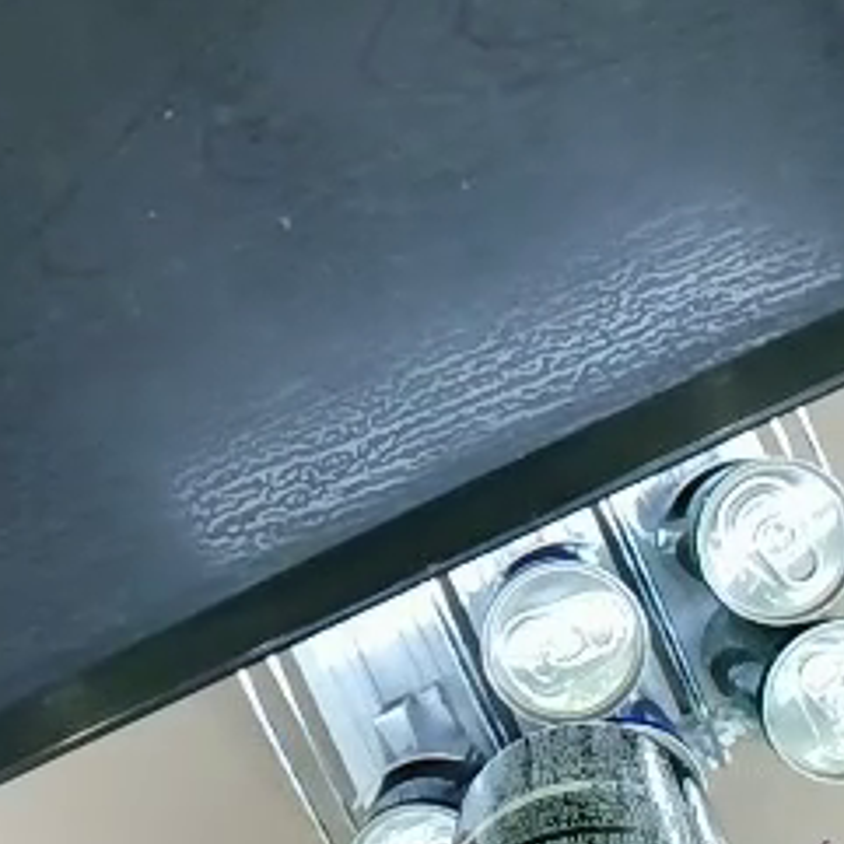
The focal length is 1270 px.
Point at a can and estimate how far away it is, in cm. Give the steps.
Location: (562, 632)
Endpoints: (526, 717), (599, 570)
Size in the image = √((599 − 526)² + (717 − 570)²) = 164 px
True size ≈ 5.0 cm
Depth = focal length × true size / size in the image = 1270 × 5.0 / 164 = 38.7 cm
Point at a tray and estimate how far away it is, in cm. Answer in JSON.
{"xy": [204, 180], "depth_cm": 33.4}
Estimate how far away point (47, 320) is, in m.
0.338
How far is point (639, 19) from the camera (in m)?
0.330
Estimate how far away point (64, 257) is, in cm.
33.6
